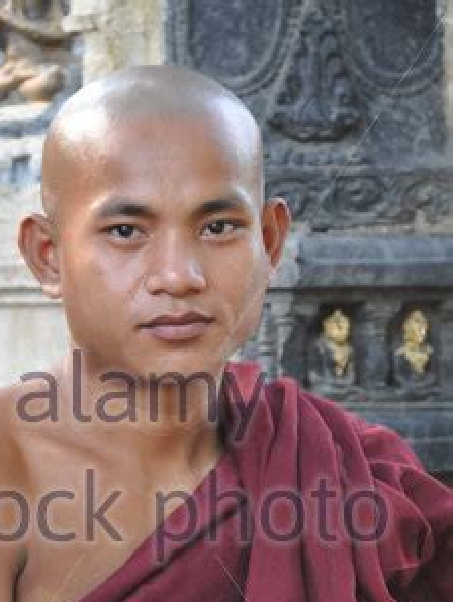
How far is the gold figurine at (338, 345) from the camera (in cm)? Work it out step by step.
Endpoints: (334, 309), (340, 380)
Real span ≈ 13.9 cm
Span in the image = √((340 − 334)² + (380 − 309)²) = 71 px
Focal length ≈ 3720 px
Depth = focal length × real span / span in the image = 3720 × 13.9 / 71 = 728.3 cm
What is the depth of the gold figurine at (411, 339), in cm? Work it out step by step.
Endpoints: (426, 315), (412, 374)
Real span ≈ 12.1 cm
Span in the image = √((426 − 412)² + (374 − 315)²) = 61 px
Depth = focal length × real span / span in the image = 3720 × 12.1 / 61 = 737.9 cm
